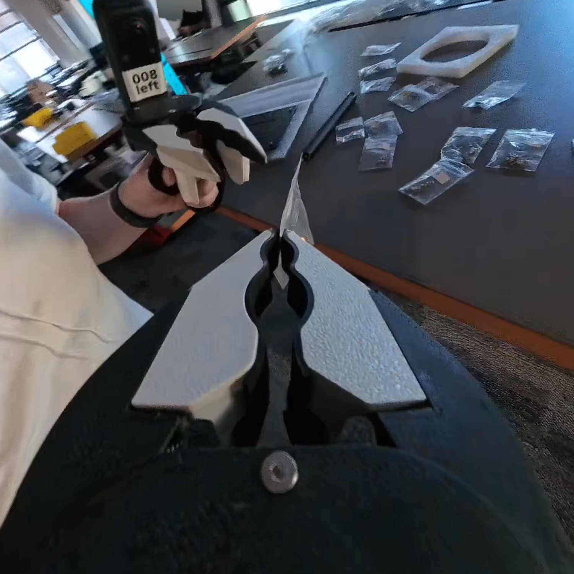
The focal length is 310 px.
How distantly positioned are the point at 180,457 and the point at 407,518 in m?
0.037

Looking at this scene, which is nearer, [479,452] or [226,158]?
[479,452]

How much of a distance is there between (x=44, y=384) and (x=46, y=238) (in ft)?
0.366

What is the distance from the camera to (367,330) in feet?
0.273

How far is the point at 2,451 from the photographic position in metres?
0.207

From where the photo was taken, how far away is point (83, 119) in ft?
8.759

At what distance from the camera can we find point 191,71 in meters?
2.754

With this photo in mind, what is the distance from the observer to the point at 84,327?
25.8cm

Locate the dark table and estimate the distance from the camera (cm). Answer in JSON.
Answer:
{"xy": [513, 248], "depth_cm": 24.8}

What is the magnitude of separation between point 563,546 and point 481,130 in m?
0.396

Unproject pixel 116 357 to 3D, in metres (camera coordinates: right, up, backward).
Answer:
(-0.041, -0.016, -0.076)

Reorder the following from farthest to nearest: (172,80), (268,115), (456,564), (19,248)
1. (172,80)
2. (268,115)
3. (19,248)
4. (456,564)

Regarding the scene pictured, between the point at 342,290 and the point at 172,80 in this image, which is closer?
the point at 342,290

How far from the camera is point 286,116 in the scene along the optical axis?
51.4 centimetres

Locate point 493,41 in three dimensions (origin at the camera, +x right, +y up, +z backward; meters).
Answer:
(0.291, 0.350, -0.403)

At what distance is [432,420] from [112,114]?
121.88 inches

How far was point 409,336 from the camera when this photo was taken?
3.22 inches

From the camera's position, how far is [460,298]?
0.795 feet
